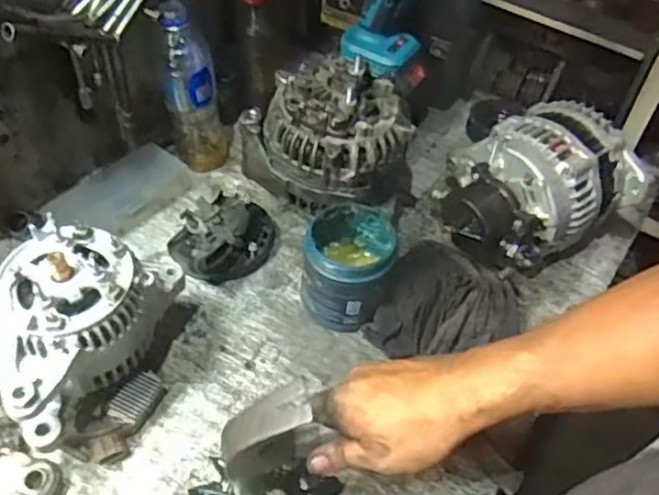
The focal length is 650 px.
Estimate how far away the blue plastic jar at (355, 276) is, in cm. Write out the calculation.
Endpoints: (350, 203), (350, 333)
Real size ~ 13.3 cm
Size in pixels = 333 - 203 = 130 px
Distance = focal length * real size / size in pixels = 650 * 13.3 / 130 = 66.5 cm
